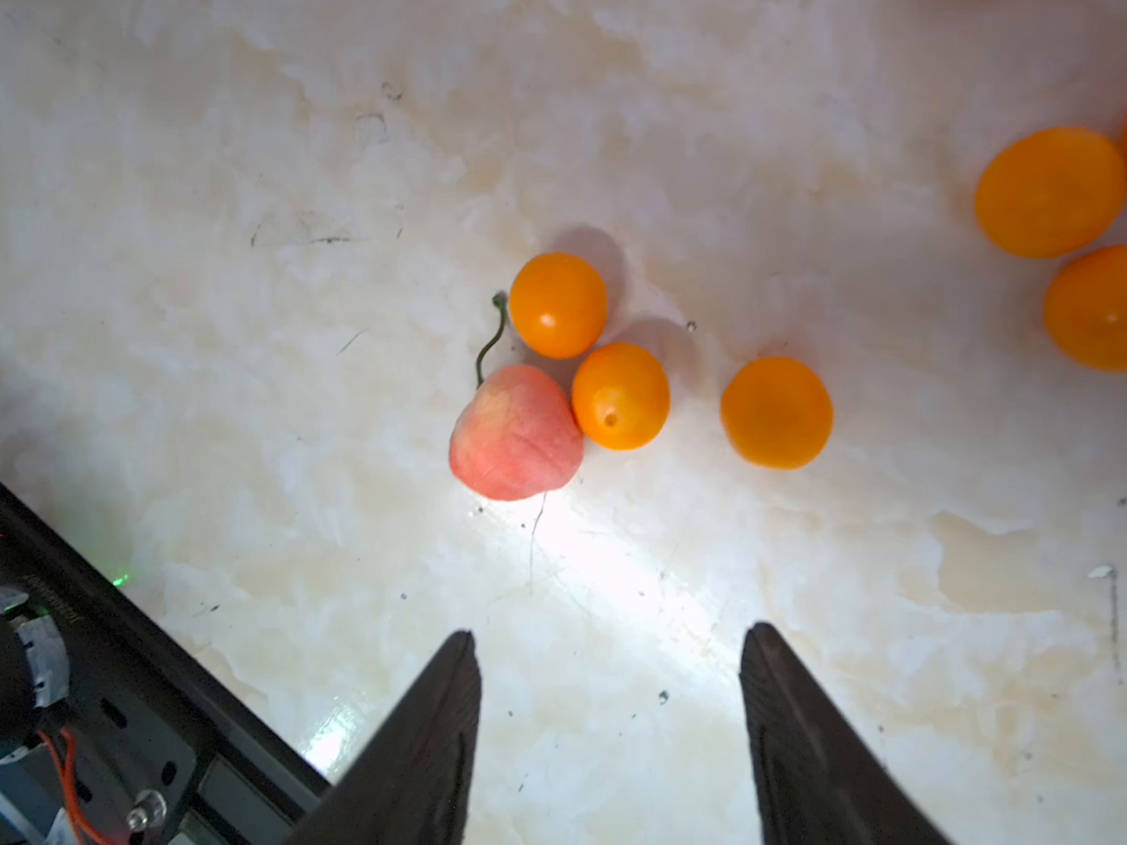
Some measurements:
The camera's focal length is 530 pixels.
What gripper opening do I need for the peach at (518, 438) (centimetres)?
3.8
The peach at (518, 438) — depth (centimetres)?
15.6
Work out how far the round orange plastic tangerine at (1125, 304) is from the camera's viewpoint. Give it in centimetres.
13.5
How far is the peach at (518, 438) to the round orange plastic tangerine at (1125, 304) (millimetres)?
165
